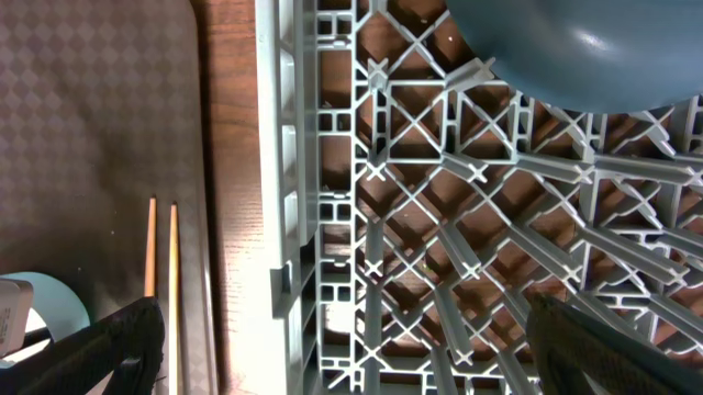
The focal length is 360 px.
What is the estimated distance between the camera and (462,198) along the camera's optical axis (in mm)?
276

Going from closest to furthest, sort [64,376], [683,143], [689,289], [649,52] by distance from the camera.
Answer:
[64,376], [649,52], [683,143], [689,289]

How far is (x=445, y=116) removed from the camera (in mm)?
252

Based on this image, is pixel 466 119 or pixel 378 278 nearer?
pixel 466 119

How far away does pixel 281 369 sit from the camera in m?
0.21

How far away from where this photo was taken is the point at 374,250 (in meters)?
0.21

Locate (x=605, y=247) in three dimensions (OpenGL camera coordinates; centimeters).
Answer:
(17.3, -3.5, -23.7)

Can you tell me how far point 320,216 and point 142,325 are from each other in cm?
19.7

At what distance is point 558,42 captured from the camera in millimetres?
170

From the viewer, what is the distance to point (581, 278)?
10.41 inches

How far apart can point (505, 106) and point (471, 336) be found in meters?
0.17

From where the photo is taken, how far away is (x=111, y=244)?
308 millimetres

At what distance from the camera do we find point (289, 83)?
0.679 feet

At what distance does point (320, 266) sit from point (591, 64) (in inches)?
8.50

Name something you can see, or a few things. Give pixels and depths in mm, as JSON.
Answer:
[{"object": "large dark blue bowl", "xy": [571, 55], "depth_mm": 171}]

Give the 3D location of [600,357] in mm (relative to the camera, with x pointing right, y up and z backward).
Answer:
(49, -32, -69)

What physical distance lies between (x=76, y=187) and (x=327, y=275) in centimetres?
22.7

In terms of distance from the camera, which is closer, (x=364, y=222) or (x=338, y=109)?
(x=338, y=109)
